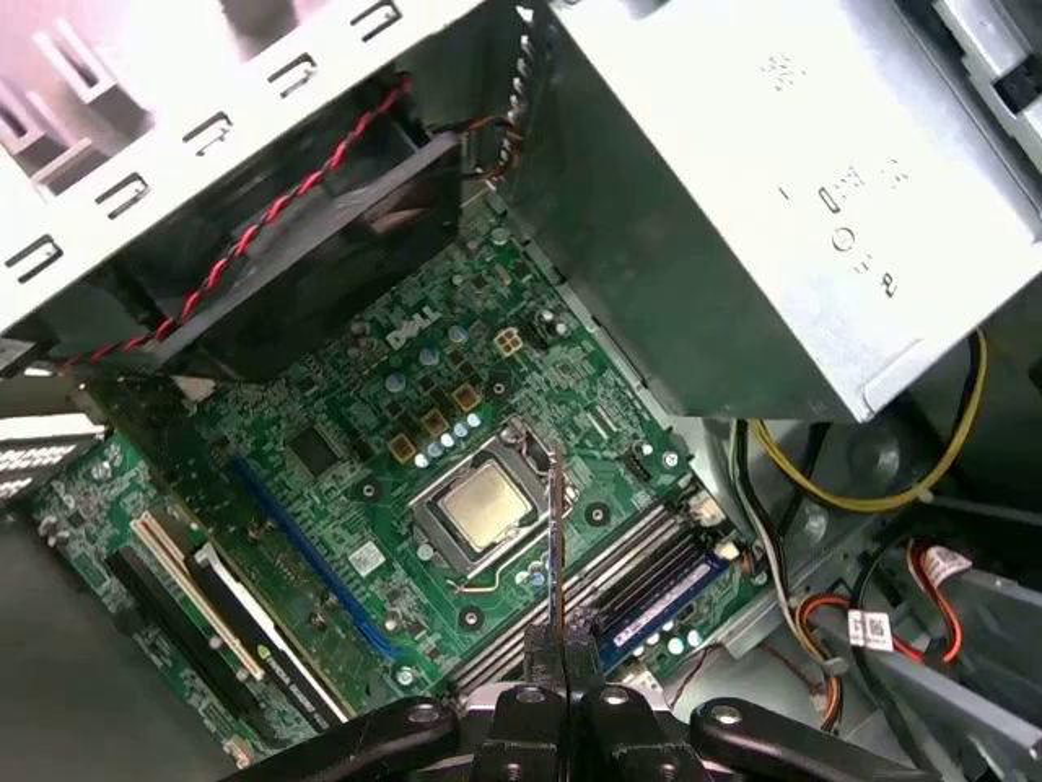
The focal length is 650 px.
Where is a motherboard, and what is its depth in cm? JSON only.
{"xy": [323, 533], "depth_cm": 29.0}
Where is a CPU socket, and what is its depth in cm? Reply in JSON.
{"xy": [482, 512], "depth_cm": 29.2}
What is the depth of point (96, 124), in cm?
28.8
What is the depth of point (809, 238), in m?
0.17
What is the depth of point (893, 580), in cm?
31.4
